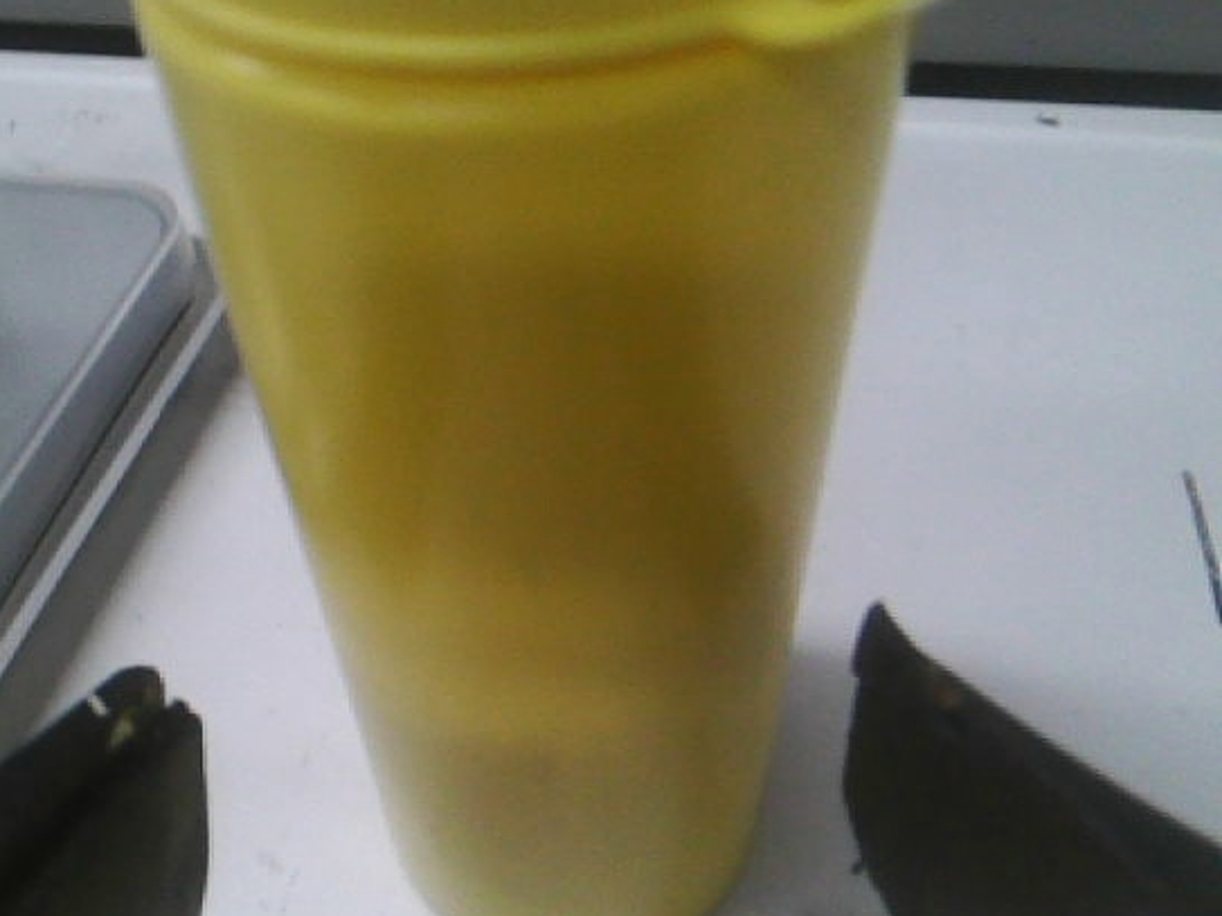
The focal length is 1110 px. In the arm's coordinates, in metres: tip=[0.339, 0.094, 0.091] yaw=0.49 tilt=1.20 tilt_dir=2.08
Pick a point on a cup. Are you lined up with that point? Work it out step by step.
Cup: pixel (538, 178)
Where the gripper would land if it went straight down: (523, 739)
Gap right in the image ≈ 0.005 m
Gap up in the image ≈ 0.004 m
Image right, in the arm's axes = (cos(yaw), sin(yaw)) = (cos(0.49), sin(0.49)) = (0.882, 0.471)
Image up, in the arm's axes = (-sin(yaw), cos(yaw)) = (-0.471, 0.882)
Move = gap right × image right + gap up × image up = 0.005 × (0.882, 0.471) + 0.004 × (-0.471, 0.882) = (0.003, 0.006) m
Target = tip + move = (0.339, 0.094) + (0.003, 0.006) = (0.342, 0.100) m
Distance to move = √(0.003² + 0.006²) = 0.007 m
Lined up (within 0.02 m)? 0.007 < 0.02, so yes
